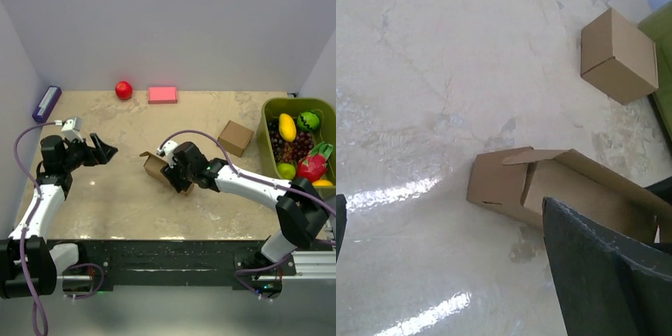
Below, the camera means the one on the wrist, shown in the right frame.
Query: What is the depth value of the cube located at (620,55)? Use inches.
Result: 19.6 inches
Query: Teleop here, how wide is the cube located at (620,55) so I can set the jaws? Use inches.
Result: 6.0 inches
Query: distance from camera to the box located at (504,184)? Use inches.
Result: 11.7 inches
